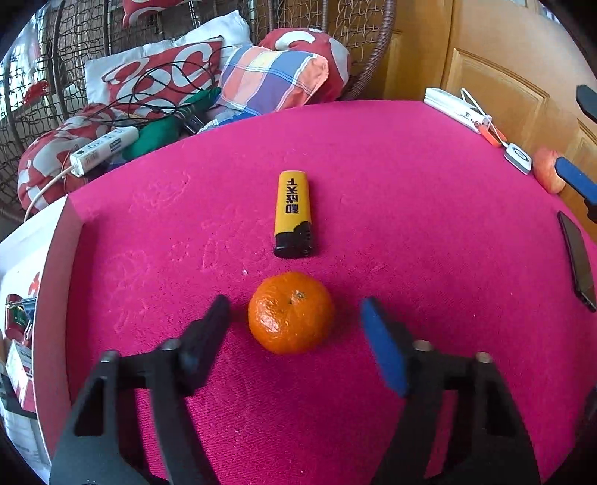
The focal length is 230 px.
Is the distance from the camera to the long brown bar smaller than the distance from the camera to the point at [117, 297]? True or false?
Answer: I don't see any long brown bar in this image.
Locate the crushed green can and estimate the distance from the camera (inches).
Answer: This image doesn't seem to have a crushed green can in it.
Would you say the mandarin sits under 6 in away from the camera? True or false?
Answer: True
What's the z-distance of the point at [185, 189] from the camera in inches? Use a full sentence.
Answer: The camera sees the point at [185, 189] at a depth of 7.6 in.
